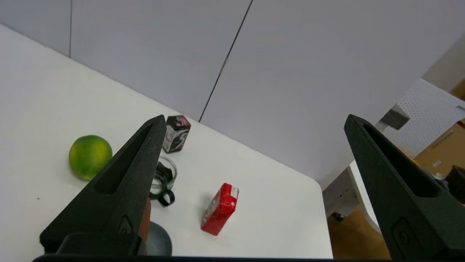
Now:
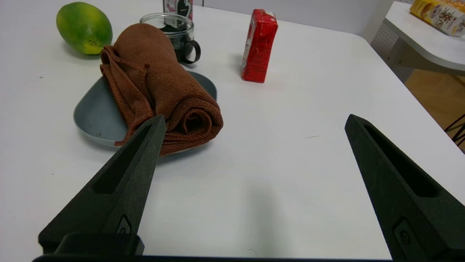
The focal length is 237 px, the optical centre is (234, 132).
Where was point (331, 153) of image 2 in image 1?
out of view
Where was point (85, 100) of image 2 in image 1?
hidden
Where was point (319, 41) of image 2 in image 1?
[281, 185]
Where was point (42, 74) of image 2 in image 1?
[40, 195]
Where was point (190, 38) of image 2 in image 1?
[170, 187]
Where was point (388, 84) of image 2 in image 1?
[320, 251]
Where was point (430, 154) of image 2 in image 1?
out of view
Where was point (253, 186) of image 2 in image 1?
out of view
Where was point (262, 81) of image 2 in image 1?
[216, 235]
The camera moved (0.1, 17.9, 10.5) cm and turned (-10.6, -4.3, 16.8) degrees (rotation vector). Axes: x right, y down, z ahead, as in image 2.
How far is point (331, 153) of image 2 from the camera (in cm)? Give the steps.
Match in image 1: out of view, so can't triangulate
Depth by eye ~ 26.9 cm
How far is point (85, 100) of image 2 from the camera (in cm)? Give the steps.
Match in image 1: hidden, so can't triangulate
Depth by eye ~ 24.1 cm
